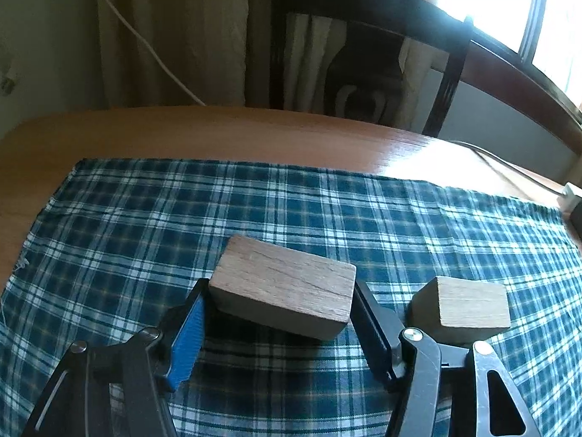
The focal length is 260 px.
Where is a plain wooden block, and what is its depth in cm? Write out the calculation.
Position in the image: (264, 283)
Edge pixels: (214, 271), (351, 305)
Size in pixels = sqrt((351 - 214)**2 + (305 - 271)**2) = 141 px
Actual size ~ 6.0 cm
Depth = focal length * actual size / size in pixels = 260 * 6.0 / 141 = 11.1 cm
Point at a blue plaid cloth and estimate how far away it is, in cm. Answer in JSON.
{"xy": [117, 249], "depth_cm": 14.0}
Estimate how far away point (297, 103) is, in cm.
49.6
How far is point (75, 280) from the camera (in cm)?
12.0
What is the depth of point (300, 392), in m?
0.10
